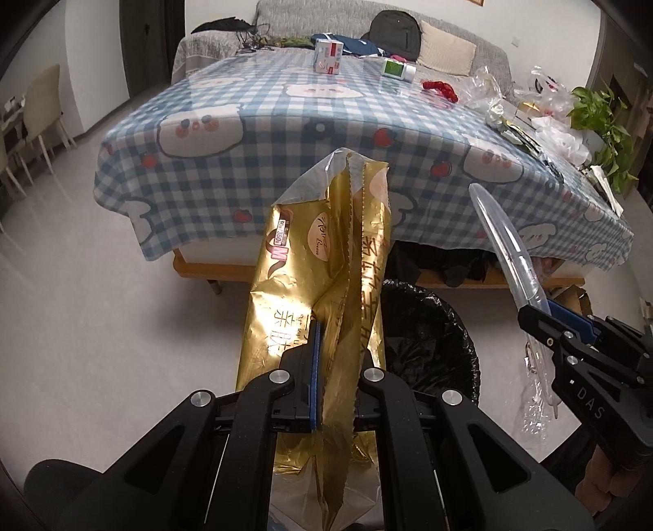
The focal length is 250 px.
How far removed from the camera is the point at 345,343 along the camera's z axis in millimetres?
72

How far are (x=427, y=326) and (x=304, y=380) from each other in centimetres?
32.6

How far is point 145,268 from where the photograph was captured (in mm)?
619

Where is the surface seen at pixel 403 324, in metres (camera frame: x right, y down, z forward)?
(0.127, 0.091, 0.385)

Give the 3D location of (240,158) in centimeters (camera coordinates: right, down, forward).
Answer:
(-8.9, -11.7, 23.9)

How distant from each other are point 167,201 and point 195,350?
38.1 cm

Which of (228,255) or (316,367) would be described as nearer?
(316,367)

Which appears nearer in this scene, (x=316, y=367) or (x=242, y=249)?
(x=316, y=367)

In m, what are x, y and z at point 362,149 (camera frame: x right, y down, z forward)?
(0.039, -0.123, 0.238)

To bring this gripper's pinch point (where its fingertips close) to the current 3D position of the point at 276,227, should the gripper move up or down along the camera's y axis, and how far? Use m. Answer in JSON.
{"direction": "up", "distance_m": 0.055}

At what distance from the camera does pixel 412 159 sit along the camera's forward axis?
0.246 m

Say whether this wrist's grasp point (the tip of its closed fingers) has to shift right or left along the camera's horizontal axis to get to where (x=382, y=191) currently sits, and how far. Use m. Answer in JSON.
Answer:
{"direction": "right", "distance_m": 0.023}

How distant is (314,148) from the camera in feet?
0.778

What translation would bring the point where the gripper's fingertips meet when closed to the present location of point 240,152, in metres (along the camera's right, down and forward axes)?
(-0.088, -0.156, 0.103)

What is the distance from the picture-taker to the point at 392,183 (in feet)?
0.900

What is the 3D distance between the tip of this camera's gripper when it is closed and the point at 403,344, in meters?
0.313

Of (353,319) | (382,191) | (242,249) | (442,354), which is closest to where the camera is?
(353,319)

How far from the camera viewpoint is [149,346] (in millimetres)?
497

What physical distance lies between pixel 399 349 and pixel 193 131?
0.439 metres

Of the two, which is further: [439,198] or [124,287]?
[124,287]

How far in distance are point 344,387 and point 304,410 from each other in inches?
0.55

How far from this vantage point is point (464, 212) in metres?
0.307

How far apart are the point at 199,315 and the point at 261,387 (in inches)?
22.76

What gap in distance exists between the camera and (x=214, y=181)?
0.852ft

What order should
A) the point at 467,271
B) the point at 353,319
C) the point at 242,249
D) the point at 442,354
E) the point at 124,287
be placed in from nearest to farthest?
the point at 353,319
the point at 442,354
the point at 242,249
the point at 467,271
the point at 124,287

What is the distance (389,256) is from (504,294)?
550 mm

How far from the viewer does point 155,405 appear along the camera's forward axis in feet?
1.381
